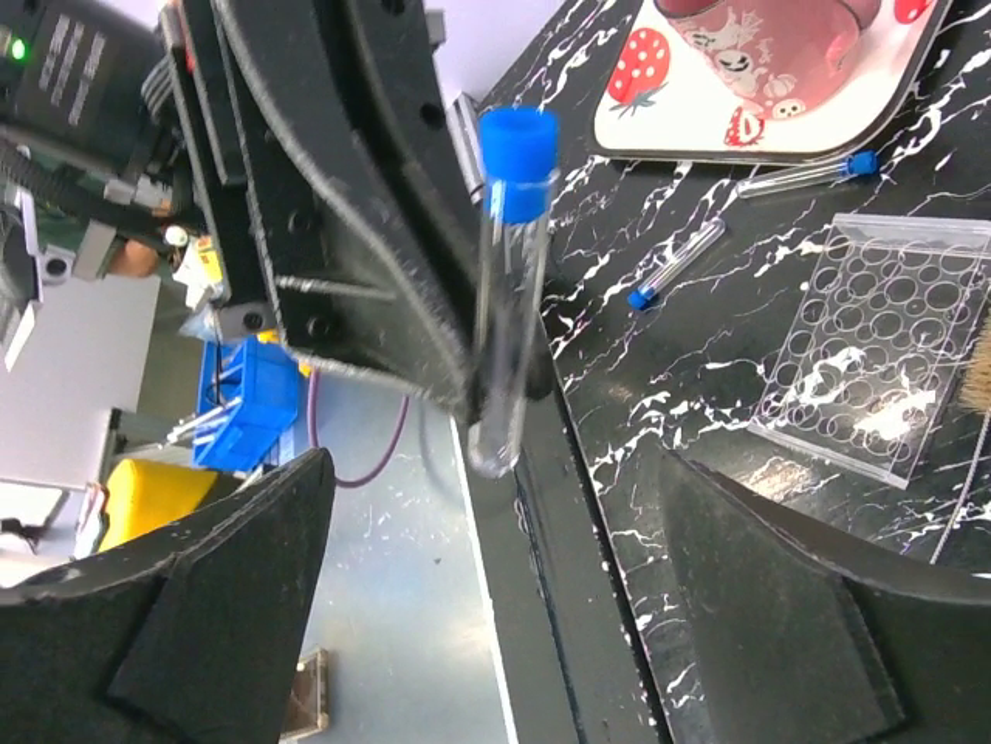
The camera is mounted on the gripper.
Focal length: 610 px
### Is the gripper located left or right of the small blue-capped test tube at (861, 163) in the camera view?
Left.

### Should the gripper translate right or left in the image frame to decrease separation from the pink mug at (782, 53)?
Right.

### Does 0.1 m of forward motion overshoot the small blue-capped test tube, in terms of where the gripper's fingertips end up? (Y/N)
N.

